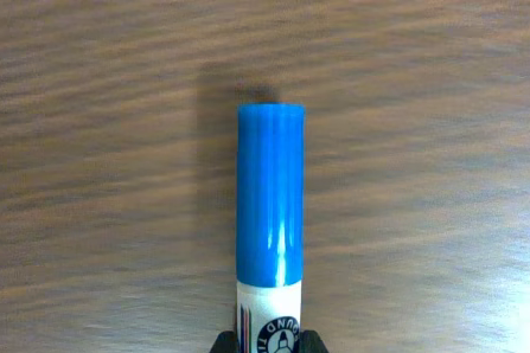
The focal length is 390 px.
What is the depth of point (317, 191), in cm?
9.5
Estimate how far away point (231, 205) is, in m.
0.097
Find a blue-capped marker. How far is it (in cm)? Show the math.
Pixel: (270, 122)
Edge pixels: (236, 264), (302, 264)
Span in pixels = 302 - 236 = 66 px
Actual span ≈ 1.5 cm
Depth = focal length × actual span / span in pixels = 390 × 1.5 / 66 = 8.9 cm
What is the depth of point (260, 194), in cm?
8.4
